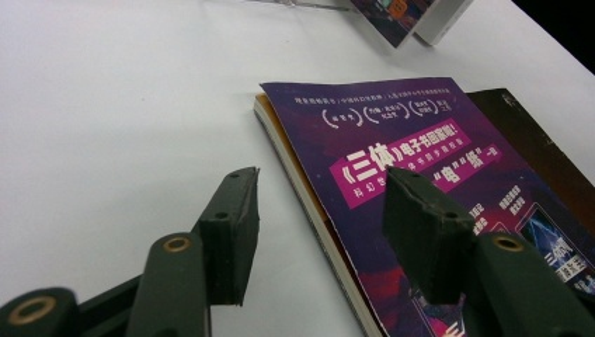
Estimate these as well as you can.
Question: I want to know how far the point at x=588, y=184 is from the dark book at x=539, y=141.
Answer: 4.9 cm

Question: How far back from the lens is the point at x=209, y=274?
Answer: 7.2 cm

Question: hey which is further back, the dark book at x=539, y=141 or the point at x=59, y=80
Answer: The dark book at x=539, y=141

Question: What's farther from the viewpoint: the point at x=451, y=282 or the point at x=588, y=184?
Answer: The point at x=588, y=184

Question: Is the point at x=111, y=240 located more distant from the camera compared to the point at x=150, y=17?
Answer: No

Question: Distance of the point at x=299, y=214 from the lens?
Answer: 15.3 cm

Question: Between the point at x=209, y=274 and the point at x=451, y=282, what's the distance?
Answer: 5.8 cm

